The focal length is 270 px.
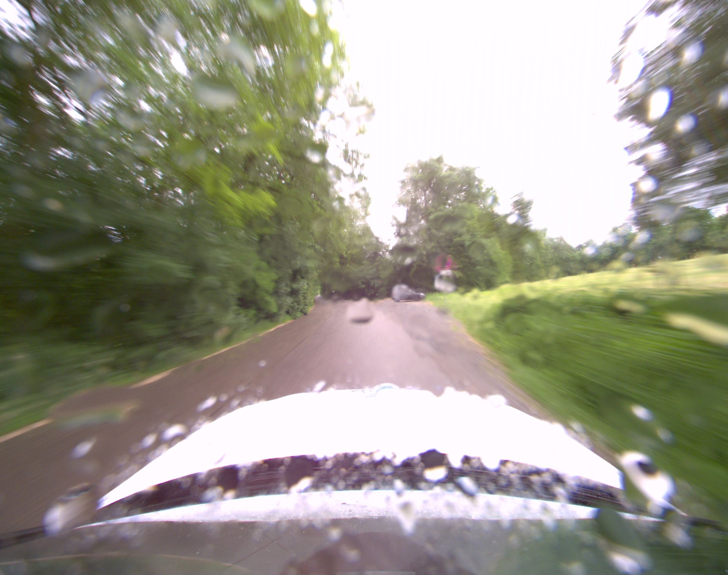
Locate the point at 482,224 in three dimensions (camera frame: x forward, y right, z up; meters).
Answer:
(9.64, 4.03, 2.14)

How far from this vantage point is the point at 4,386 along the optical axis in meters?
3.75

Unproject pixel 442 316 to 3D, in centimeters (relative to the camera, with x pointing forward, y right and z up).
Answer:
(1355, 363, -151)

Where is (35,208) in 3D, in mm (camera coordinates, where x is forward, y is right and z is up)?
(4087, -5000, 1141)

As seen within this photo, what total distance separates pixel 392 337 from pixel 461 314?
6653 millimetres

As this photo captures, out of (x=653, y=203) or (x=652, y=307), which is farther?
(x=653, y=203)

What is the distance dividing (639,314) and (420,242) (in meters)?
31.8

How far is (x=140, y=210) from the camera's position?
5.76m

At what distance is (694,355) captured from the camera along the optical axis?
340 cm

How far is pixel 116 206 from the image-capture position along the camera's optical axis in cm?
606

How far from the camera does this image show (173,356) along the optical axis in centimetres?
654

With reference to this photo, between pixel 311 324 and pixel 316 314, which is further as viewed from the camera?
pixel 316 314

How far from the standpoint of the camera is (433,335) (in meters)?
8.48

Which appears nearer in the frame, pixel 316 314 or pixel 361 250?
pixel 316 314

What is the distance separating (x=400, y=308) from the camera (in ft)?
65.8

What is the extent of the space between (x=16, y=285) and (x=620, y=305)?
484 inches

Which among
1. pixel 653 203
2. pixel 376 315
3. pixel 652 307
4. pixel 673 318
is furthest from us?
pixel 376 315

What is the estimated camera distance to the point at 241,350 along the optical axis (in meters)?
8.09

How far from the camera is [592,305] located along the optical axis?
678cm

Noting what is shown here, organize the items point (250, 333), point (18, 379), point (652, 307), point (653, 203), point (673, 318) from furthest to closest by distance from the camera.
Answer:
point (250, 333) > point (653, 203) > point (652, 307) > point (673, 318) > point (18, 379)

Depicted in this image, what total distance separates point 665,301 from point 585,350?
497cm

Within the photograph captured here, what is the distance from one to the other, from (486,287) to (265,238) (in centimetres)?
2928

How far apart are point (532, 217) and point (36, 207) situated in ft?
35.4
